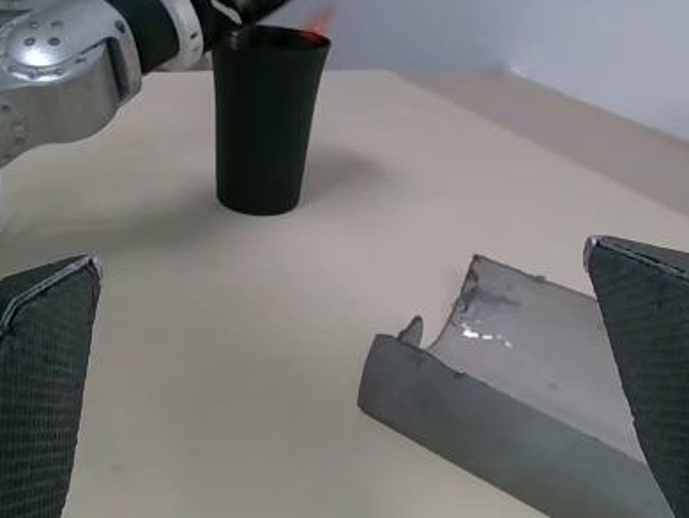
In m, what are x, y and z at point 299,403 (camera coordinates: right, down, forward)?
(-0.020, 0.065, 0.317)

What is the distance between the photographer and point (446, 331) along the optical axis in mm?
377

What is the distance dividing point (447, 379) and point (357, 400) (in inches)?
1.83

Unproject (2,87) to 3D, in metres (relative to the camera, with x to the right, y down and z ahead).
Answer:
(-0.158, -0.079, 0.308)

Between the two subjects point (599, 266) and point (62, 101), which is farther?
point (62, 101)

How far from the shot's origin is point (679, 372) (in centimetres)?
8.2

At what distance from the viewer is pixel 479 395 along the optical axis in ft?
0.922

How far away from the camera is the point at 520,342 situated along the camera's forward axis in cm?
36.2

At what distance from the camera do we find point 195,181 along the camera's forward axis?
51.8 cm

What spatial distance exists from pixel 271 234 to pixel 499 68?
0.592m

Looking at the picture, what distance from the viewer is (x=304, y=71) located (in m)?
0.434

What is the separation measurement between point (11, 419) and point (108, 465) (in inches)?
8.66

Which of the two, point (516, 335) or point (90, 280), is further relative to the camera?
point (516, 335)

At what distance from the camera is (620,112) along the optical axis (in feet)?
2.678

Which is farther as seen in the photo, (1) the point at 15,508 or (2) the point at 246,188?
(2) the point at 246,188

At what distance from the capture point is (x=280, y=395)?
32.0cm

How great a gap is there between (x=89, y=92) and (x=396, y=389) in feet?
0.663

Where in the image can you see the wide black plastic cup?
(265, 121)
